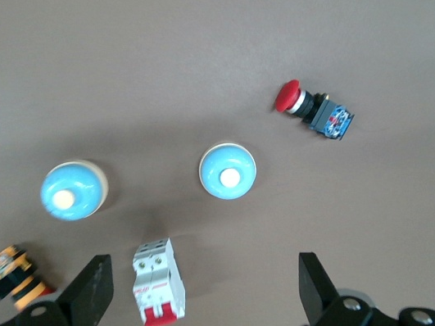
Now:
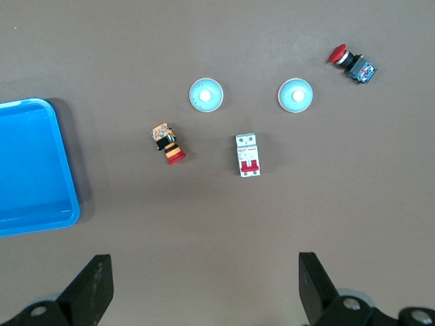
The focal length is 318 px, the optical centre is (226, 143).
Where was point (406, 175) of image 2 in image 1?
[415, 265]
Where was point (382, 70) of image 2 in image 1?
[361, 113]
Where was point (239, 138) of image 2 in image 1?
[139, 263]
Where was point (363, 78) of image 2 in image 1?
[333, 132]
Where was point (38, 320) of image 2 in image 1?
on the gripper
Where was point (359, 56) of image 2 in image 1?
[322, 96]
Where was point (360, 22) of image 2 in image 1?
[316, 40]
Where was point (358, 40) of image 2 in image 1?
[317, 69]
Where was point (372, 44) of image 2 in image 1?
[340, 73]
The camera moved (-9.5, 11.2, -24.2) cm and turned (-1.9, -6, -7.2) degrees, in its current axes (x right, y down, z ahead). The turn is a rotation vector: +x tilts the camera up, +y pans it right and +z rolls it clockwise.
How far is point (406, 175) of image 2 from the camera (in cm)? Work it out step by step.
Match in image 1: (415, 265)
Lens distortion: small
Corrected for the turn = (415, 265) rotated by (1.9, 6, 7.2) degrees = (442, 287)
Shift in y = 287 - 175 = 112 px
Pixels from centre = 287 - 143 = 144 px
Depth = (focal length * move down - pixels from centre * move ahead) / shift = (318 * 11.2 - 144 * (-24.2)) / 112 = (3561.6 - (-3484.8)) / 112 = 7046.4 / 112 = 62.9 cm
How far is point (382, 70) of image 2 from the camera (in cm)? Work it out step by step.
Match in image 1: (361, 113)
Lens distortion: small
Corrected for the turn = (361, 113) rotated by (1.9, 6, 7.2) degrees = (406, 121)
Shift in y = 121 - 70 = 51 px
Pixels from centre = 121 - 143 = -22 px
Depth = (focal length * move down - pixels from centre * move ahead) / shift = (318 * 11.2 - (-22) * (-24.2)) / 51 = (3561.6 - 532.4) / 51 = 3029.2 / 51 = 59.4 cm
